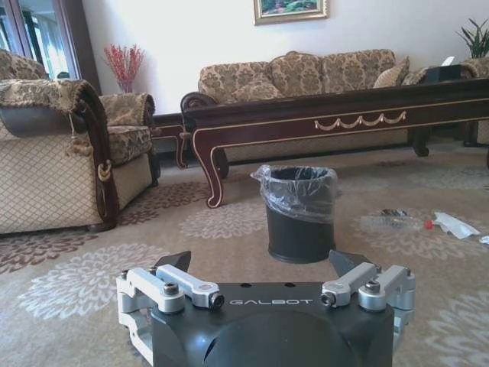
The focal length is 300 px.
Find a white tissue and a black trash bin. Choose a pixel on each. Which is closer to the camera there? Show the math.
White tissue: pixel (461, 229), depth ~ 99.5 cm
Black trash bin: pixel (299, 194), depth ~ 87.0 cm
Comparison: 87.0 < 99.5
Answer: black trash bin
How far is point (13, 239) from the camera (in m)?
1.387
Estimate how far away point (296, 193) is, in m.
0.870
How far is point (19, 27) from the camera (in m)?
2.830
